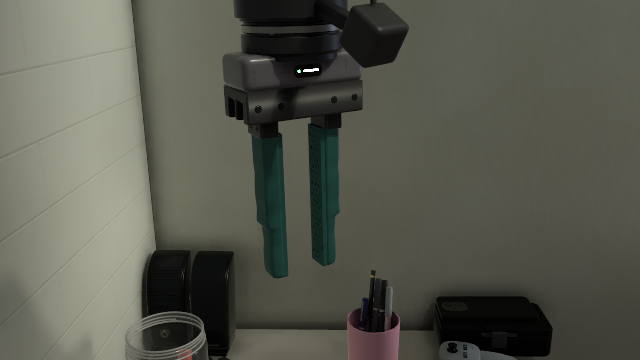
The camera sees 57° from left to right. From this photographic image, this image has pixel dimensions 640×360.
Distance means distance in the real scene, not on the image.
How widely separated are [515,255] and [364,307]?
1.038ft

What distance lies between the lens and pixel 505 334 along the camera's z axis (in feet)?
3.13

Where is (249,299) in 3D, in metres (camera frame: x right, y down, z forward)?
(-0.129, 0.218, 1.077)

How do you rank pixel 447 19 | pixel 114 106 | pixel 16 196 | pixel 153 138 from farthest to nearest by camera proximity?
pixel 153 138
pixel 447 19
pixel 114 106
pixel 16 196

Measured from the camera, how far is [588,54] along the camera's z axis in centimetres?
93.0

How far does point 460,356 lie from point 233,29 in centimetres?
62.8

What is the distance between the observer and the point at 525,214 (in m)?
1.01

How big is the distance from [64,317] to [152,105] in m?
0.40

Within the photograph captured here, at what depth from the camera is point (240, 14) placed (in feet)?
1.13

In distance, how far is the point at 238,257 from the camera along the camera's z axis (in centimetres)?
105.4

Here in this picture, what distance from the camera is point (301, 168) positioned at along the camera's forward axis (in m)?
1.00

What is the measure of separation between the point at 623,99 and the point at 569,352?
467 mm

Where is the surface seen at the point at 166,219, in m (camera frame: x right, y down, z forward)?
(-0.270, 0.070, 1.038)

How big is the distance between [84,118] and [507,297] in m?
0.75

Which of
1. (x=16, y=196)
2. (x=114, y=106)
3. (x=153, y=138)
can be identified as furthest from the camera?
(x=153, y=138)

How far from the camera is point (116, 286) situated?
86.9 cm

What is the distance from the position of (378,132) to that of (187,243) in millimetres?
391

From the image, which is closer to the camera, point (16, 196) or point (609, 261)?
point (16, 196)

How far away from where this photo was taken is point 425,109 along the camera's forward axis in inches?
38.00

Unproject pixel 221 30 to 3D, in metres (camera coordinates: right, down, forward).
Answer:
(-0.157, -0.238, 0.941)

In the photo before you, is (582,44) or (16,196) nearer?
(16,196)

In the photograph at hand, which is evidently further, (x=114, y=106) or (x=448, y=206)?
(x=448, y=206)

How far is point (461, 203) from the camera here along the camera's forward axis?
100.9cm
